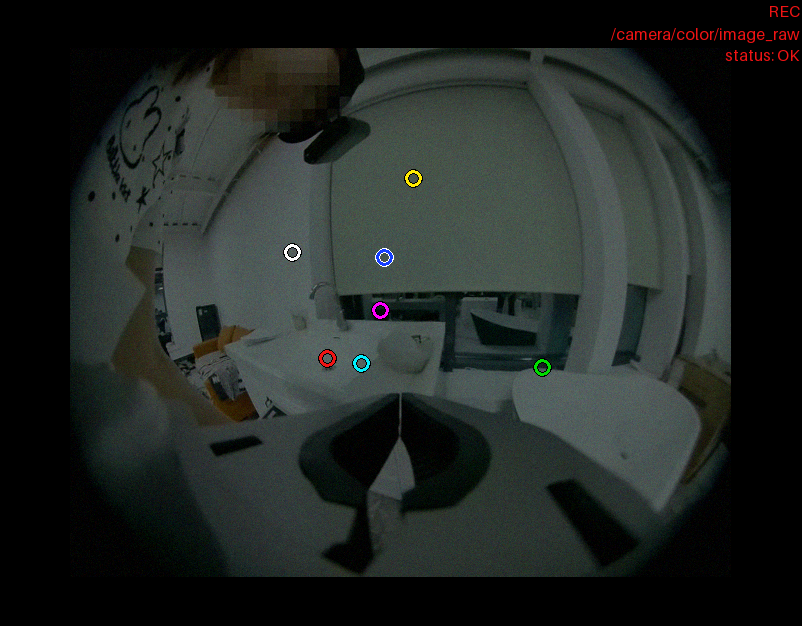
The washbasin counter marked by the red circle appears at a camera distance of 73.6 centimetres.
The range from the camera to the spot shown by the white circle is 85.5 centimetres.
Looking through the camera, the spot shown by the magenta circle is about 157.8 centimetres away.
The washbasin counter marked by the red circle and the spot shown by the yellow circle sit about 109.0 centimetres from each other.
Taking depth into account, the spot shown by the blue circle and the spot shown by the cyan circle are 59.8 centimetres apart.
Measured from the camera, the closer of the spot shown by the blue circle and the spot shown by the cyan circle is the spot shown by the cyan circle.
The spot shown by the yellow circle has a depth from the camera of 71.9 centimetres.
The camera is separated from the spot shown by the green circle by 81.9 centimetres.
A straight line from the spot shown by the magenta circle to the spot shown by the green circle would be 145.8 centimetres long.
